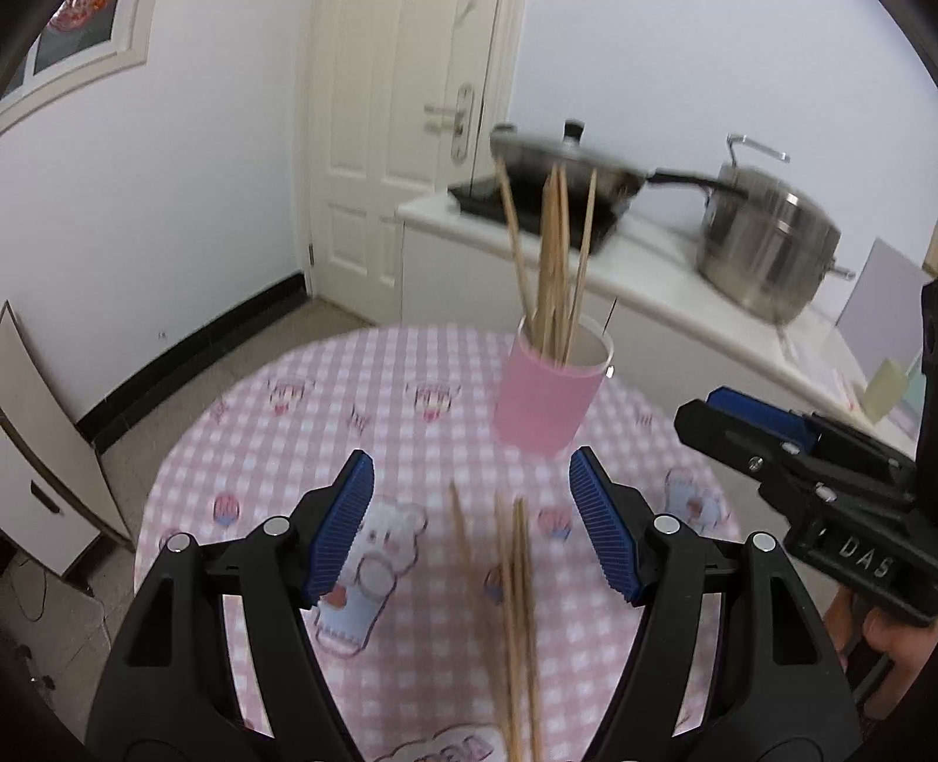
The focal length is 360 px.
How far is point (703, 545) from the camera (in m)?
0.063
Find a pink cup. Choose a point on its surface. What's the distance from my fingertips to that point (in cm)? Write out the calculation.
Where the fingertips would meet: pixel (471, 456), depth ~ 13.1 cm
Pink cup: pixel (542, 405), depth ~ 27.9 cm
Ahead = object depth - fingertip depth = 27.9 - 13.1 = 14.8 cm
Right of the fingertips ~ 5.5 cm
Down from the fingertips ~ 0.0 cm
Distance = sqrt(ahead**2 + right**2 + down**2) = sqrt(14.8**2 + 5.5**2 + 0.0**2) = 15.8 cm
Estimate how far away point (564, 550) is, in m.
0.252
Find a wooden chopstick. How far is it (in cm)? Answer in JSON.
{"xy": [574, 321], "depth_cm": 30.1}
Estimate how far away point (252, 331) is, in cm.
143.8
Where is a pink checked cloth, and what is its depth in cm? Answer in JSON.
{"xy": [405, 395], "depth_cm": 35.8}
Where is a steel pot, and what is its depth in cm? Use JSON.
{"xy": [767, 247], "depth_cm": 41.5}
